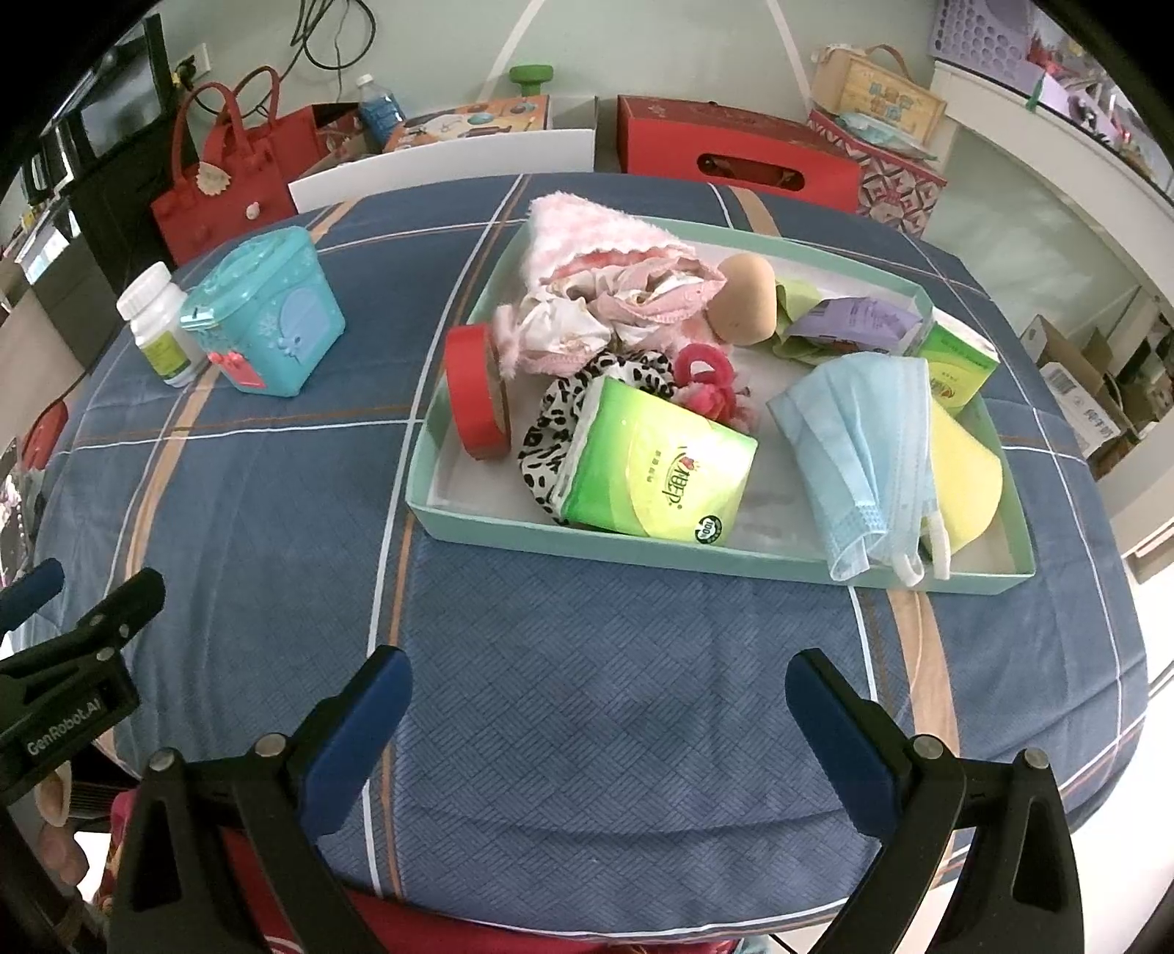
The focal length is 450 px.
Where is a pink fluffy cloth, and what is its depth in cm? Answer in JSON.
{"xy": [601, 273], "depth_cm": 19.0}
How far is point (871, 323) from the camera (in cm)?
17.8
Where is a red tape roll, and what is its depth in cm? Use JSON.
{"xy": [470, 356], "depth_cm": 15.4}
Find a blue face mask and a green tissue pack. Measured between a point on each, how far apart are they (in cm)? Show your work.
Blue face mask: pixel (853, 422), depth ≈ 15.2 cm
Green tissue pack: pixel (650, 468), depth ≈ 14.4 cm
Gap across the image ≈ 8.5 cm
Depth gap = 15.2 − 14.4 = 0.8 cm
Straight-line distance = √(gap across the image² + depth gap²) = √(8.5² + 0.8²) = 8.5 cm
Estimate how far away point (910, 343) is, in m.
0.195
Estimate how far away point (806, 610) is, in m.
0.168
